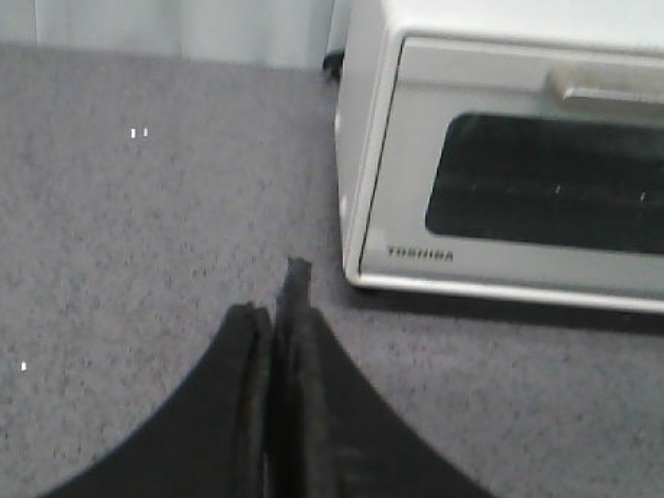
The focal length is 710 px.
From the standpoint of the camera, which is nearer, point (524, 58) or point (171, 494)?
point (171, 494)

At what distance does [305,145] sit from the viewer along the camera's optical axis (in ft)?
2.097

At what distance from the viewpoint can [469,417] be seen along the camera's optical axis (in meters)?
0.415

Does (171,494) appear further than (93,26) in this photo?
No

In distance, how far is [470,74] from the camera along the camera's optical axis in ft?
1.173

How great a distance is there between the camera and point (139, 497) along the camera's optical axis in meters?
0.064

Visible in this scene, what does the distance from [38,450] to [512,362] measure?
277mm

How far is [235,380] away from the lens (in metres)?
0.095

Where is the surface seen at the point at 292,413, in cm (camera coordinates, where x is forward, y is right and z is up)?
(9.8, -0.5, -2.2)

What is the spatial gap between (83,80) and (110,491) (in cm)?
69.4

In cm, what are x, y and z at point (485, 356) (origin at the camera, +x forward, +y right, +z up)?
(45.3, 9.4, -6.6)

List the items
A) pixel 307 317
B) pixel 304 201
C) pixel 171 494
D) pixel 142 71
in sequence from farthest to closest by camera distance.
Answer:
pixel 142 71
pixel 304 201
pixel 307 317
pixel 171 494

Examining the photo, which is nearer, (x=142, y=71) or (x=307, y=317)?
(x=307, y=317)

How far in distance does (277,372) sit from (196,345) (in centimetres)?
32.7

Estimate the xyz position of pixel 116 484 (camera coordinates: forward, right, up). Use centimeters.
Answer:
(6.6, -2.0, -2.2)

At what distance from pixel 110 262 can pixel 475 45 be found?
0.280 m

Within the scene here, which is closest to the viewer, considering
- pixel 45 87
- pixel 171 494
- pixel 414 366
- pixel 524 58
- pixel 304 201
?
pixel 171 494

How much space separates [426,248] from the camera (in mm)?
439

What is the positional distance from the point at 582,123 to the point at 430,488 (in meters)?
0.344

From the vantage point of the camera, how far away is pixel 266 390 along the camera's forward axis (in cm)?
11.0

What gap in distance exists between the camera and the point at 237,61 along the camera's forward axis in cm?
77.0

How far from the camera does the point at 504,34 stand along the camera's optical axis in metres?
0.345

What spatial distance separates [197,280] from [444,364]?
0.555 feet
